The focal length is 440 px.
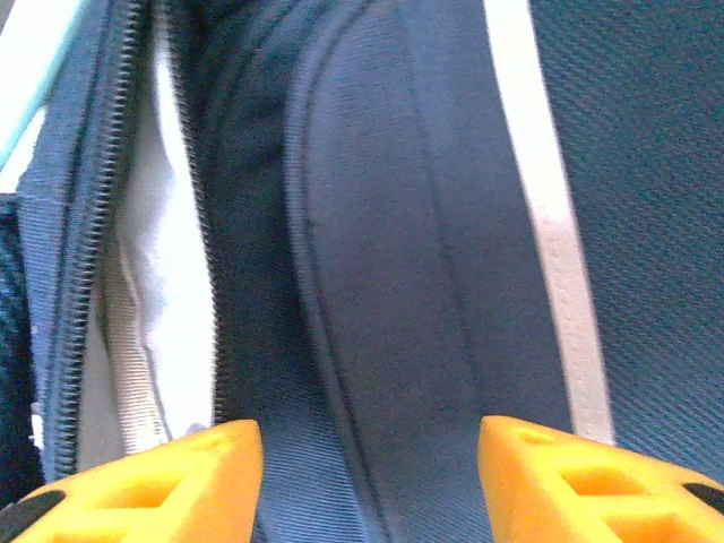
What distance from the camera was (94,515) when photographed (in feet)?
0.191

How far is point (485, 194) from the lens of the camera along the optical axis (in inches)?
3.98

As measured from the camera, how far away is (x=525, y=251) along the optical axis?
101 mm

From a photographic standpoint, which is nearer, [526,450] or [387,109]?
[526,450]

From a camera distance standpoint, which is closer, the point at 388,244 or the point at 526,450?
the point at 526,450

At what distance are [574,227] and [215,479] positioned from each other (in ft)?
0.287

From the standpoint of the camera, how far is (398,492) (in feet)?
0.355

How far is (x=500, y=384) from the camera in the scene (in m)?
0.106

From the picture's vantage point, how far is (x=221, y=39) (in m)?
0.109

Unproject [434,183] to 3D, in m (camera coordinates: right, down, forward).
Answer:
(0.016, -0.020, 0.102)

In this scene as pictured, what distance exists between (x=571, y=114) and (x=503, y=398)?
0.218 ft

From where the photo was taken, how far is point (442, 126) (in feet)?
0.330

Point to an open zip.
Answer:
(79, 283)

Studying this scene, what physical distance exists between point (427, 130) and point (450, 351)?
5.2cm

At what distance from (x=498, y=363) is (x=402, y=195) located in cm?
4.6

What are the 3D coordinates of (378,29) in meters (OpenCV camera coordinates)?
(0.003, -0.055, 0.099)

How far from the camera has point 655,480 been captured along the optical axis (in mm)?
64
